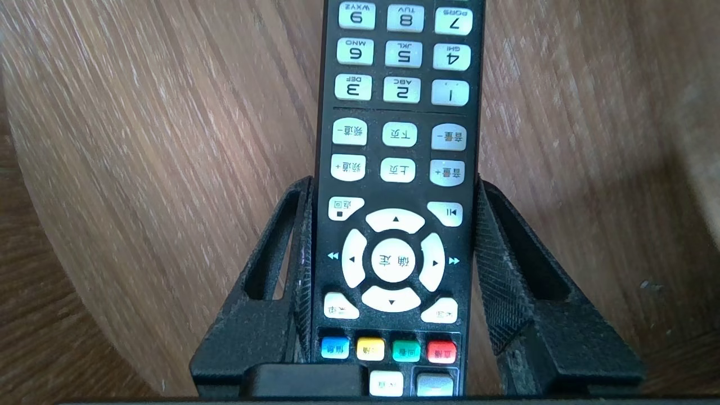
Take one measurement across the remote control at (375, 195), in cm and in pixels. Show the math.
Physical size ≈ 4.8 cm
Endpoints: (315, 192), (473, 200)
Apparent size = √((473 - 315)² + (200 - 192)²) = 158 px
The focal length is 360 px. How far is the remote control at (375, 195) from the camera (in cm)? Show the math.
Depth = focal length · physical size / apparent size = 360 · 4.8 / 158 = 10.9 cm
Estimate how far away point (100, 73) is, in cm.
13.9
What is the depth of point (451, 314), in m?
0.107
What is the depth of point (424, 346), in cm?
10.7
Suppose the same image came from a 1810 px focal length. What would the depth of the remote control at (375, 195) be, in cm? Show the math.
Depth = focal length · physical size / apparent size = 1810 · 4.8 / 158 = 55.0 cm
